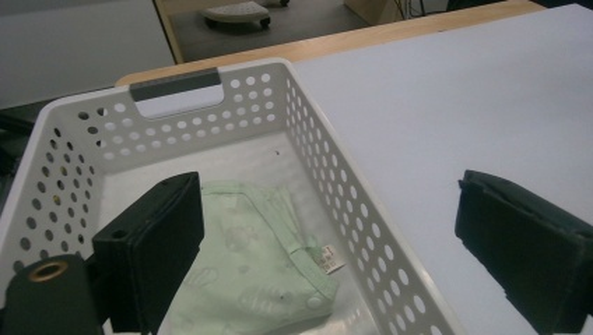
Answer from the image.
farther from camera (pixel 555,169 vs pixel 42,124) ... Pixel 555,169.
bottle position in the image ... Not in frame.
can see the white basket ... Yep.
